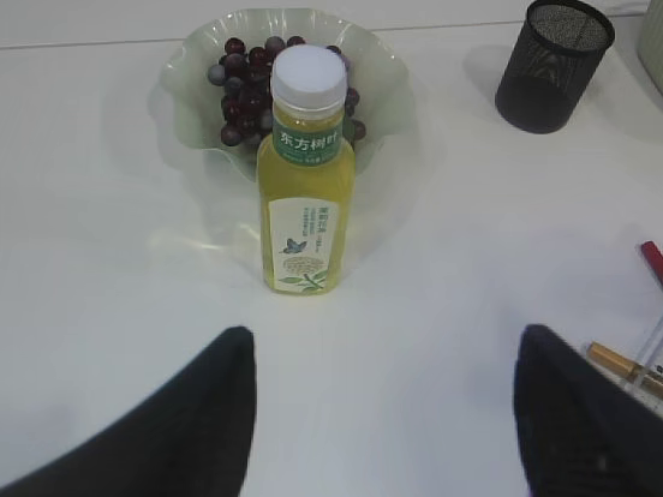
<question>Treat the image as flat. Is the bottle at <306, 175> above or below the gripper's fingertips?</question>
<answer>Above</answer>
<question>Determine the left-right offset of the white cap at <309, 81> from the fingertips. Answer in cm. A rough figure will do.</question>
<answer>4cm left</answer>
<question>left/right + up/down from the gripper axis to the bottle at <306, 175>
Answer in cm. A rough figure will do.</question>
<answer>4cm left, 3cm down</answer>
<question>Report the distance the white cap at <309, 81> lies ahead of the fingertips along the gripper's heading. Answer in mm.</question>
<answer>Roughly 210mm</answer>
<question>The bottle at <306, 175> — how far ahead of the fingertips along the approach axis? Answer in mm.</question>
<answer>Roughly 234mm</answer>
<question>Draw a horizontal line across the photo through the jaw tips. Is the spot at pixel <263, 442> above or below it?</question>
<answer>Below</answer>
